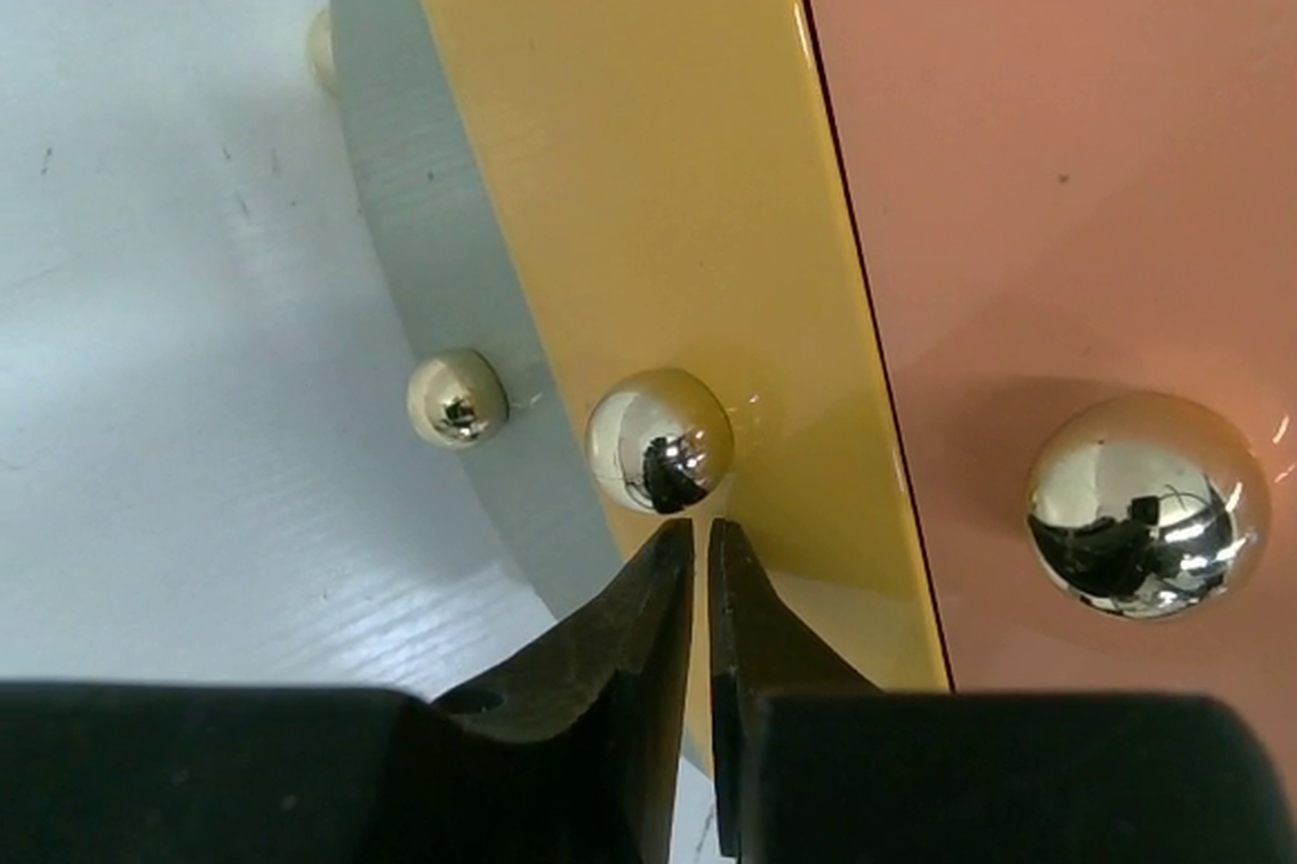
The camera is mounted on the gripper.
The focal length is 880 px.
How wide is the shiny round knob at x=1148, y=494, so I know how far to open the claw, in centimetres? approx. 2.3 cm
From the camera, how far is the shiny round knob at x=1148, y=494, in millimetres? approx. 85 mm
